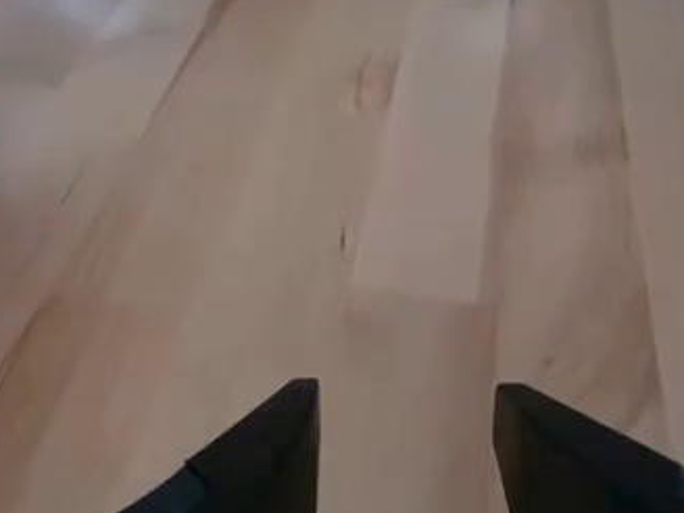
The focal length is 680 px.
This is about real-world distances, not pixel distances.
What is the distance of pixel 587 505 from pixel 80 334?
0.545 feet

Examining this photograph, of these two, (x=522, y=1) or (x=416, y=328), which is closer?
(x=416, y=328)

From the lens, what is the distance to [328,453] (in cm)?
17.5

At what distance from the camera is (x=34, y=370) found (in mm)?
193

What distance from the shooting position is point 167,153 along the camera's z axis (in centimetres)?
25.7

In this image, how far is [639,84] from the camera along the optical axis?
283 mm

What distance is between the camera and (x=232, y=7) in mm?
327

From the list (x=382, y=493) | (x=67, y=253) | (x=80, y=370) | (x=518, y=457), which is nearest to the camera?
(x=518, y=457)

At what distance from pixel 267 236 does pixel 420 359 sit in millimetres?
68

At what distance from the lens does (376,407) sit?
18.3 cm

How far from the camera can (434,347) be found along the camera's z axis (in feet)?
0.645

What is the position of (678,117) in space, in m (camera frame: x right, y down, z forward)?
(0.133, -0.054, 0.267)

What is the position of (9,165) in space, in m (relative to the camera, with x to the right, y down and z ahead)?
(-0.124, -0.034, 0.254)

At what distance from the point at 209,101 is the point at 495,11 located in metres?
0.143

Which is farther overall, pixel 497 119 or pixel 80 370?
pixel 497 119

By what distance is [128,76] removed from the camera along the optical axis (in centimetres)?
29.1

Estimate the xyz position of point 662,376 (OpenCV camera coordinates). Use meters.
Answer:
(0.090, 0.034, 0.188)

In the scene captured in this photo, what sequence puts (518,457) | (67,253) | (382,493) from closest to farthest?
(518,457), (382,493), (67,253)

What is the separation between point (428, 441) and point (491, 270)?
0.211ft

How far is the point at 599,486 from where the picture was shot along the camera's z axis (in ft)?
0.230

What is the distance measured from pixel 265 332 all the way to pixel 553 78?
17.0cm

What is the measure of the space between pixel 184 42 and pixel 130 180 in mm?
92

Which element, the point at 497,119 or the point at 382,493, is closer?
the point at 382,493
